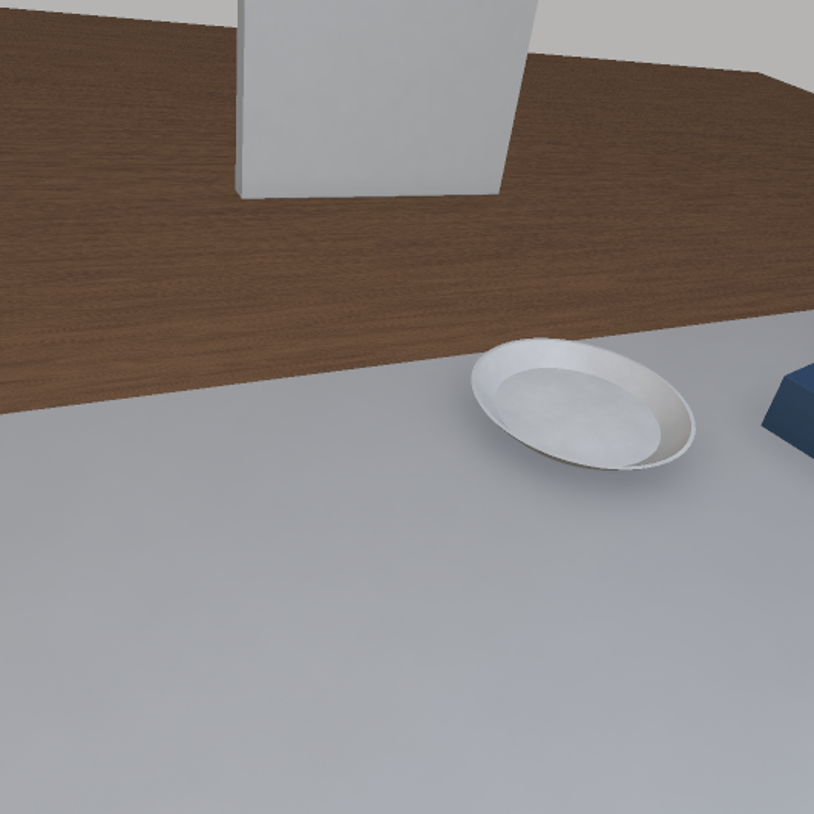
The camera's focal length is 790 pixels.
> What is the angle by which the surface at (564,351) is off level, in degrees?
41
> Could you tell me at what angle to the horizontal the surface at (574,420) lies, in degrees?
0
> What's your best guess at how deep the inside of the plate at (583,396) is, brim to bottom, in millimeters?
13
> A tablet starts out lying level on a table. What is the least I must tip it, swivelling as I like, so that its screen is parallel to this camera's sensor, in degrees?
56
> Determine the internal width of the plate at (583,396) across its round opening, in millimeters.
140
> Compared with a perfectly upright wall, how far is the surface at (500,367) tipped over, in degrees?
50
